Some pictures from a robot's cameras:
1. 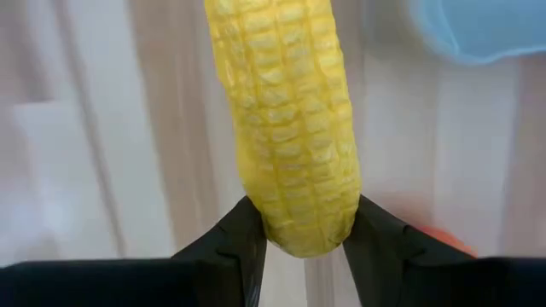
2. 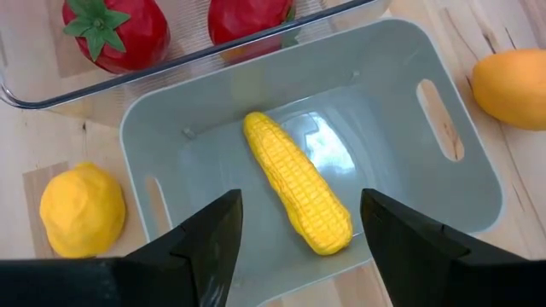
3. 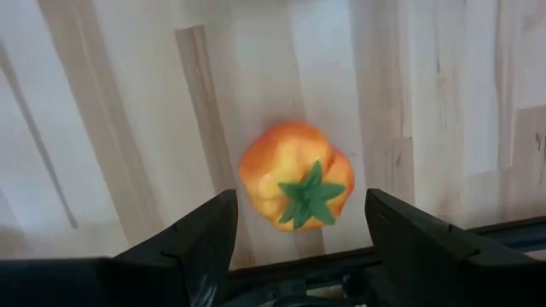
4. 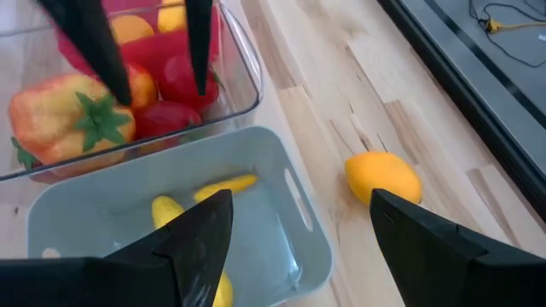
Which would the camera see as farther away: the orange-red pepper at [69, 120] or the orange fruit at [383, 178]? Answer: the orange fruit
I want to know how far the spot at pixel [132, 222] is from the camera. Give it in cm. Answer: 27.0 cm
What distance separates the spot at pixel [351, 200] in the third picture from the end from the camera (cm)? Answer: 22.7 cm
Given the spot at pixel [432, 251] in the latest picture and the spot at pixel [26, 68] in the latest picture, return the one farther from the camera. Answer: the spot at pixel [26, 68] in the latest picture
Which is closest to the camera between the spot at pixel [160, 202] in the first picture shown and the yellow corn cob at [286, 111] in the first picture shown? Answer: the yellow corn cob at [286, 111] in the first picture shown
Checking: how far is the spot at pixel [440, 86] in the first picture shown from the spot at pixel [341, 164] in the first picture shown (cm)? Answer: 12.0 cm
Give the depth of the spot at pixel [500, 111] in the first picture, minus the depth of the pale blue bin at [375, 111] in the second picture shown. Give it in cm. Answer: -7.6 cm
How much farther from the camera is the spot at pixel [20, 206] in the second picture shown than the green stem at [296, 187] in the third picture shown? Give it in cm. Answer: 4.6 cm
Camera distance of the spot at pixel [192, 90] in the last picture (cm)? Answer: 28.5 cm
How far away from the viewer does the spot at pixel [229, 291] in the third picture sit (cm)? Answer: 25.3 cm
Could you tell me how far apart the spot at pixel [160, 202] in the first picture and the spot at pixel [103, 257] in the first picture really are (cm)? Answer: 6.9 cm
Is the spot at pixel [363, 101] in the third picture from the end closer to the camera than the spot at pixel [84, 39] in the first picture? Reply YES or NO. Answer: NO
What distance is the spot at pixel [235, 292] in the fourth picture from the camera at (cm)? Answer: 24.7 cm
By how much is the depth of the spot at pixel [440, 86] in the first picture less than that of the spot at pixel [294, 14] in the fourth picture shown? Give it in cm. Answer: 28.0 cm
